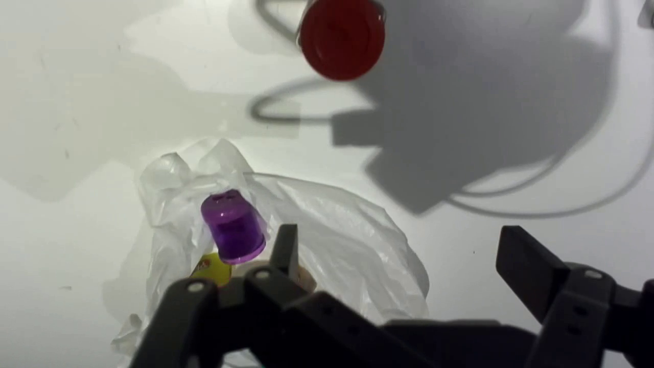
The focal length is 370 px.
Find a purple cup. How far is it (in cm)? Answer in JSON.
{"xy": [230, 215], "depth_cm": 32.8}
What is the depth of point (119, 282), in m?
0.420
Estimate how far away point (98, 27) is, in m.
0.283
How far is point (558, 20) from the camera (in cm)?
28.8
